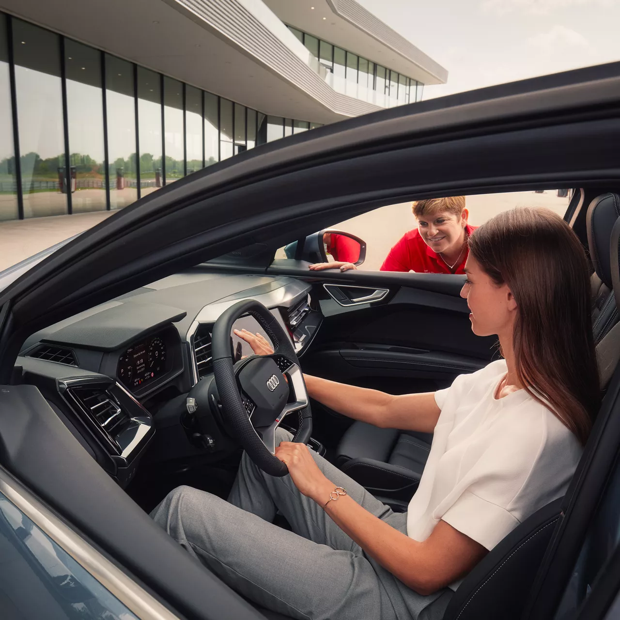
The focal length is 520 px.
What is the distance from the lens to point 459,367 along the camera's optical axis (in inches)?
109

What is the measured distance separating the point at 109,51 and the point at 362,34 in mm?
15516

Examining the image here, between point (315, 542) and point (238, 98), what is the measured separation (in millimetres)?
17317

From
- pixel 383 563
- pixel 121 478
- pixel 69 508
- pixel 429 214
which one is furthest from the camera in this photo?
pixel 429 214

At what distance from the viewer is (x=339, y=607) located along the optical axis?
3.45ft

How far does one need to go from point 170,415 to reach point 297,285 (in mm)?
1355

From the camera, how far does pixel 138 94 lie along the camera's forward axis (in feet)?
38.7

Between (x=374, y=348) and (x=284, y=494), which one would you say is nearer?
(x=284, y=494)

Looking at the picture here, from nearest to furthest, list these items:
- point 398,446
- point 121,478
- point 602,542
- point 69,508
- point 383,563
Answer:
point 602,542 < point 69,508 < point 383,563 < point 121,478 < point 398,446

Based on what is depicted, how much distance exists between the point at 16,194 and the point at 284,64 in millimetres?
7685

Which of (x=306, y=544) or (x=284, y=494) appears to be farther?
(x=284, y=494)

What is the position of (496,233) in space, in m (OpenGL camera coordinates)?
(0.37, 0.15, -1.03)

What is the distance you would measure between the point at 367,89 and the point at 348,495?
1137 inches

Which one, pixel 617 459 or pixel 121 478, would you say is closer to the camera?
pixel 617 459

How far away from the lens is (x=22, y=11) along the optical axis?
8.40 m

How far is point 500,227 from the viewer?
1026mm

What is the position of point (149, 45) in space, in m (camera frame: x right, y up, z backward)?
(-3.18, 5.26, -10.23)

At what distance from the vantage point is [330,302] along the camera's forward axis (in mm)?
3170

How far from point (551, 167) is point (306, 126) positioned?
84.6ft

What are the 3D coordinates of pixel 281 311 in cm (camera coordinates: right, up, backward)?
(-14, -1, -251)

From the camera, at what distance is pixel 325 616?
1.04m

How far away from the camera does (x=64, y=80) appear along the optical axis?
31.8ft

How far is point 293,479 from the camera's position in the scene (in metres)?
1.23
